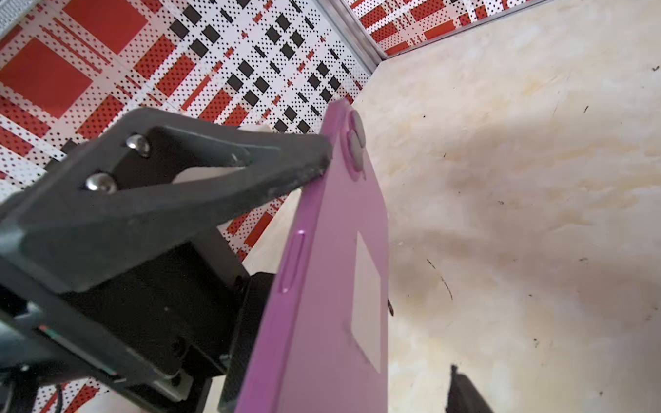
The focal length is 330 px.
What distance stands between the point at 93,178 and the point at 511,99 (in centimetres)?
33.1

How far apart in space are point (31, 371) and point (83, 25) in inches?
20.58

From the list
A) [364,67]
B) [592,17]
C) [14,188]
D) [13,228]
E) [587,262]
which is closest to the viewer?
[13,228]

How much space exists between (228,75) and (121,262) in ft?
1.839

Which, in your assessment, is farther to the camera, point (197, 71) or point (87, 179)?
point (197, 71)

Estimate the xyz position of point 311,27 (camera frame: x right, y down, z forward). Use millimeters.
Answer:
(-31, -321, 649)

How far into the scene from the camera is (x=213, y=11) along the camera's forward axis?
57.6 centimetres

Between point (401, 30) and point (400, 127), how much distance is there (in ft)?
0.886

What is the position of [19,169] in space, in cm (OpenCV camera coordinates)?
(-40.8, -4.4, 49.8)

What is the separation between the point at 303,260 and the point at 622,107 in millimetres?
266

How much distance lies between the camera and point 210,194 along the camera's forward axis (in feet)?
0.312

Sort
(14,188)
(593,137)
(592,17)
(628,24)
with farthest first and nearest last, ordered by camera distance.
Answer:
(14,188)
(592,17)
(628,24)
(593,137)

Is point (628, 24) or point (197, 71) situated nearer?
point (628, 24)

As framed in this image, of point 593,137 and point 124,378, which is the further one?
point 593,137

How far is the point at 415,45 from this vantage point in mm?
621

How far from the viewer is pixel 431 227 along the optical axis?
290 millimetres

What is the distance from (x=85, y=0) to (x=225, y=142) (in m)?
0.544

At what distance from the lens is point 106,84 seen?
1.727 feet

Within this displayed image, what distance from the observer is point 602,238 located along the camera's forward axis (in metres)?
0.177

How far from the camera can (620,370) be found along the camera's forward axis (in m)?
0.140

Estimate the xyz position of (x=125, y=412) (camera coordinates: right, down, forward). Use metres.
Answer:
(-0.261, 0.252, 0.458)

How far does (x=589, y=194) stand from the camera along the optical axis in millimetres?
198

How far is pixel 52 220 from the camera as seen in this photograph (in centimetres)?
8.8
